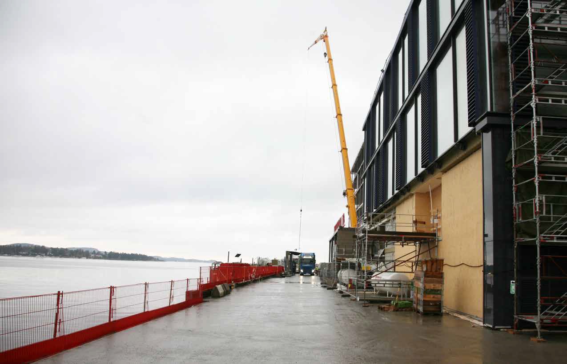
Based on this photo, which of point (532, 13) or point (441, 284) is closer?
point (532, 13)

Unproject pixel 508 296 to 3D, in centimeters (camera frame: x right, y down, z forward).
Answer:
(759, 388, 1544)

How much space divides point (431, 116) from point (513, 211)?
8439mm

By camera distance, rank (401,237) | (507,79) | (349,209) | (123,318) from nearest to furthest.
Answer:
(123,318), (507,79), (401,237), (349,209)

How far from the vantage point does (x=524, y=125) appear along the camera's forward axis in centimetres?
1548

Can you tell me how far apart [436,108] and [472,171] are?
5.37m

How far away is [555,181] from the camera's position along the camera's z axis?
16000 millimetres

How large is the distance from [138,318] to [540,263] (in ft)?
43.4

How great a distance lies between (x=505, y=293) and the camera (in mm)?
15453

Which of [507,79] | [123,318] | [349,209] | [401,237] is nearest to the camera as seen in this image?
[123,318]

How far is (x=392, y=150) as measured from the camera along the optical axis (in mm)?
33625

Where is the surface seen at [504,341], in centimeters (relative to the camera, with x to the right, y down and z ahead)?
(638, 461, 1323)

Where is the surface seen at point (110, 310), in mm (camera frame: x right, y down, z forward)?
(-5172, 3873, 13711)

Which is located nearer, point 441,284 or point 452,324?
point 452,324

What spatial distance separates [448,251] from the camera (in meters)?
21.2

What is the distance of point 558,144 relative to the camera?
15.4 meters

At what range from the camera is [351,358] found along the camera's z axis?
10281mm

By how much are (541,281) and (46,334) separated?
17840 mm

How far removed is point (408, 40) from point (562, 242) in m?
17.9

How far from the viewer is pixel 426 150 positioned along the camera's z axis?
23.5 meters

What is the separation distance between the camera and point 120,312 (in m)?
23.5

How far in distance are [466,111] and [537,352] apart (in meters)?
10.1

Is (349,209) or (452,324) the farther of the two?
(349,209)
